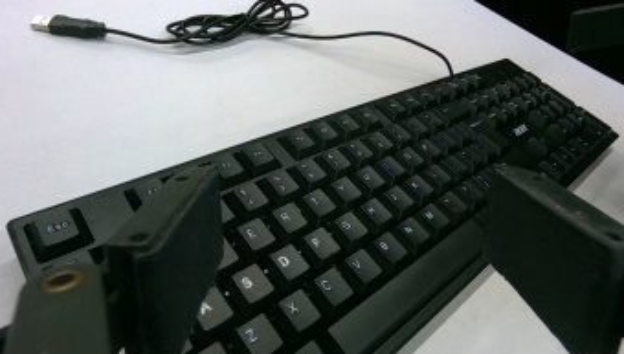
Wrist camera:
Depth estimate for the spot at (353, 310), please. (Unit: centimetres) 16.6 cm
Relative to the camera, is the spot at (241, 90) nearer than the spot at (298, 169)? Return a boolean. false
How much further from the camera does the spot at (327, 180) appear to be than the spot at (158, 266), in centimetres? 14.6 cm
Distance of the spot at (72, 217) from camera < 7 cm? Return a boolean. false
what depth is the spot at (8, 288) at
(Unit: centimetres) 15.8 cm
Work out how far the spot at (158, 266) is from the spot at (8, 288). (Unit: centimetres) 13.2 cm
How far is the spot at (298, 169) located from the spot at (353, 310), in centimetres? 7.7 cm
